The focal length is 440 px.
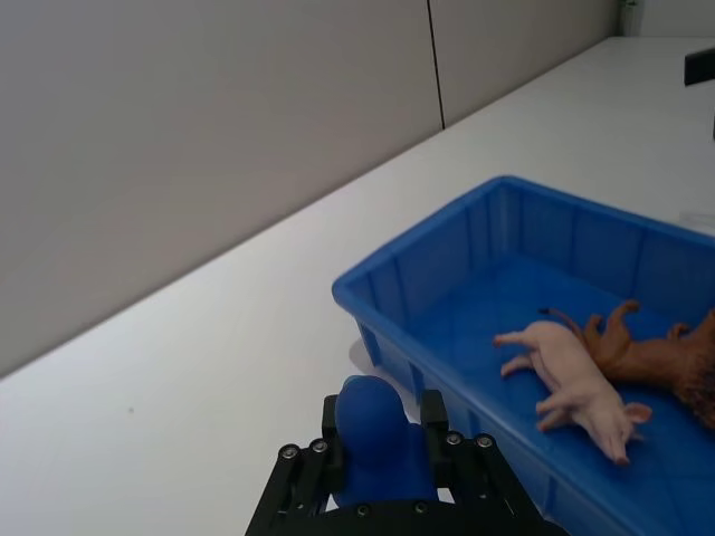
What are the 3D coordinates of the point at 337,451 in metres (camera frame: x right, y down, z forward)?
(-0.007, 0.066, 0.152)

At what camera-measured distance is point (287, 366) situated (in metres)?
0.34

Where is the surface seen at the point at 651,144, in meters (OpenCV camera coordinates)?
(0.318, -0.127, 0.474)

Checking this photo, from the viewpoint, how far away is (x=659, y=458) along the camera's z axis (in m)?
0.23

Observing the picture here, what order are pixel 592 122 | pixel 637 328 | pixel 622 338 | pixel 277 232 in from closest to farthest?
pixel 622 338 → pixel 637 328 → pixel 277 232 → pixel 592 122

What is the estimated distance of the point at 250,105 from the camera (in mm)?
454

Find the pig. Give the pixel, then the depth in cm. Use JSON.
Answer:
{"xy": [575, 381], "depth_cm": 24.1}

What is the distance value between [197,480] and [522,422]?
0.21 meters

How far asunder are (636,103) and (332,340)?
0.50 m

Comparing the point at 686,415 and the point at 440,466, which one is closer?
the point at 440,466

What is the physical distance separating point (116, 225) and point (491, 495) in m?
0.40

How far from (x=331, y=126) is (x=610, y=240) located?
1.110 ft

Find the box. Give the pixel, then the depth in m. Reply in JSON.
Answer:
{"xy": [447, 239], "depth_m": 0.333}

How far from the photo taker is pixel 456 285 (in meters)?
0.36

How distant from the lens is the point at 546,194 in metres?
0.32

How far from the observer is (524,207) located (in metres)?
0.34

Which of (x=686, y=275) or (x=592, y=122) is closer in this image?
(x=686, y=275)

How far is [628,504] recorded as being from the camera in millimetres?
158

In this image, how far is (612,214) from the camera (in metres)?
0.29
